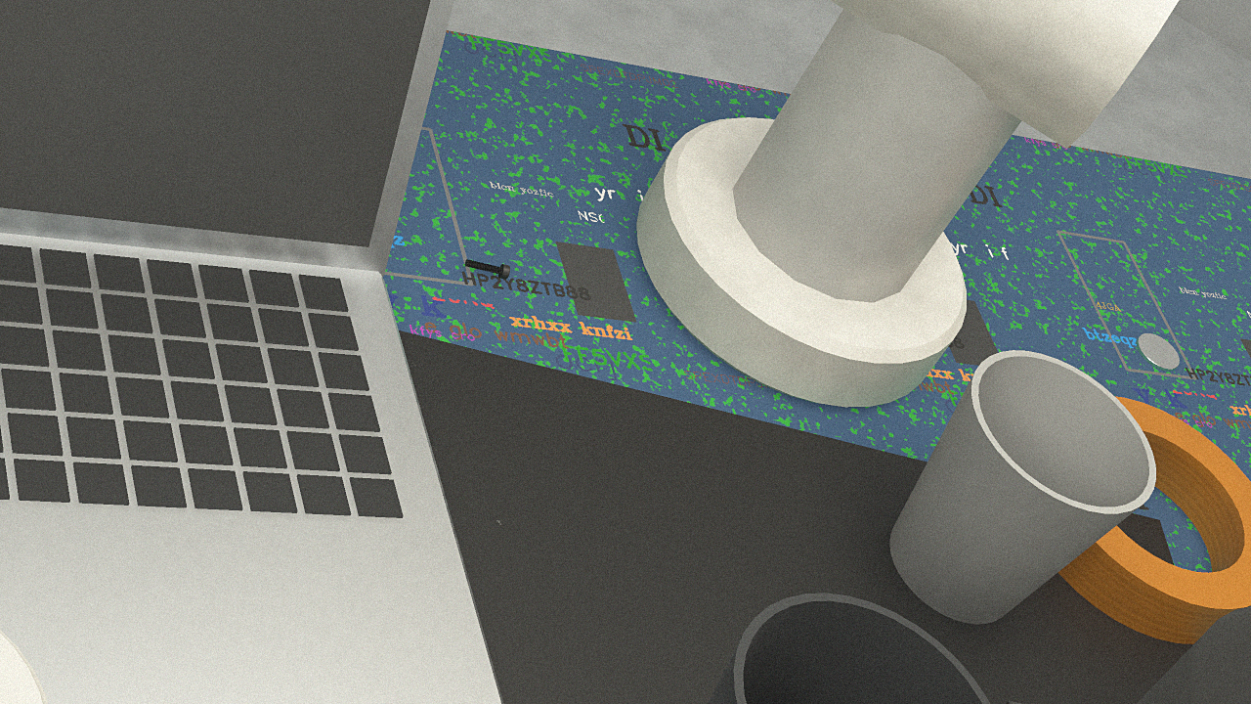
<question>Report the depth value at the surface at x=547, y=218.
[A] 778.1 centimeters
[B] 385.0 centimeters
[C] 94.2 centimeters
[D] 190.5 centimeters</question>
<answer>[C] 94.2 centimeters</answer>
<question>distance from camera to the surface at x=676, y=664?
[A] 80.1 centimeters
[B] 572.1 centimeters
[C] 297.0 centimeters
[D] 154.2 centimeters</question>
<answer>[A] 80.1 centimeters</answer>
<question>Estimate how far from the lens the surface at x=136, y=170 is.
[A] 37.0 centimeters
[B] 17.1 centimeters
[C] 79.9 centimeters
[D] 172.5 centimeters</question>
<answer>[C] 79.9 centimeters</answer>
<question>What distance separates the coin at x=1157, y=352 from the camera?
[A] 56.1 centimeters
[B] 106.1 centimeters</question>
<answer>[B] 106.1 centimeters</answer>
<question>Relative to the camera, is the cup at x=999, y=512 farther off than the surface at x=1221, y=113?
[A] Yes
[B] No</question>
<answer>[B] No</answer>
